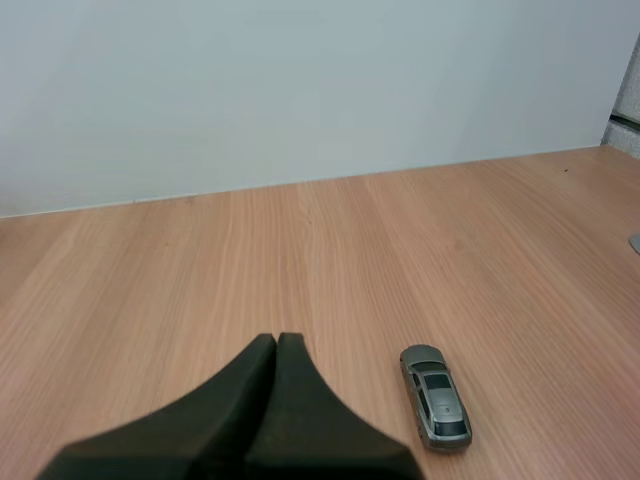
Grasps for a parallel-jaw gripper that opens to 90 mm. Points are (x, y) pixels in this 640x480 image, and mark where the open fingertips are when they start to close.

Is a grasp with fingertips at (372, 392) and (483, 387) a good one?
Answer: Yes

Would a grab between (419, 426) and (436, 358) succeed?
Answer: No

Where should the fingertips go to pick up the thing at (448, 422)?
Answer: [[391, 400], [468, 393]]

